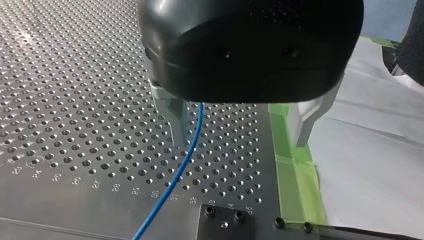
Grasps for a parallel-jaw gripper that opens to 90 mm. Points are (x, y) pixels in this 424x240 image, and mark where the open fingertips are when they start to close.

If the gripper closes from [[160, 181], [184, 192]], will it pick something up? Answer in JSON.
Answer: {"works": true}

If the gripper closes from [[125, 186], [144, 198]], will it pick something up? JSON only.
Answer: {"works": false, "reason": "misses"}

